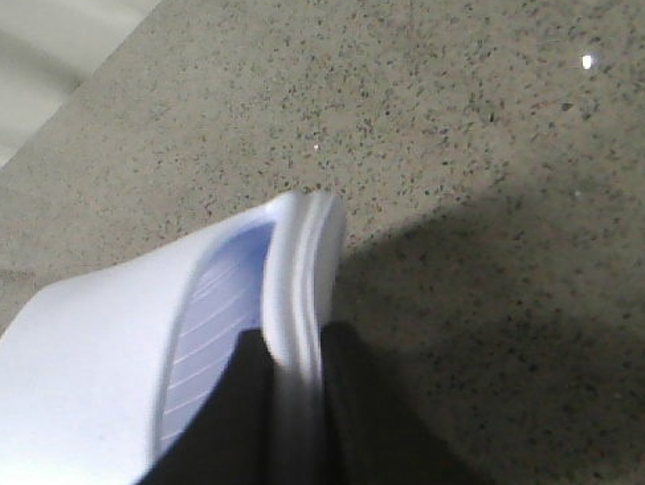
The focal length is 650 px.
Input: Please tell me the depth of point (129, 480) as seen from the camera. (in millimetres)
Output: About 134 mm from the camera.
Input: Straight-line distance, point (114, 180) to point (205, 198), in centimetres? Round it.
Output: Roughly 13 cm in a straight line.
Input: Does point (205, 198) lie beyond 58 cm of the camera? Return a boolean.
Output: false
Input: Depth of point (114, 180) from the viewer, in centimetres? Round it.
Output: Estimated at 47 cm.
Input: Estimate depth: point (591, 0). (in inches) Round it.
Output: 9 in, roughly.
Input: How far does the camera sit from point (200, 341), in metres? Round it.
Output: It's 0.16 m away.
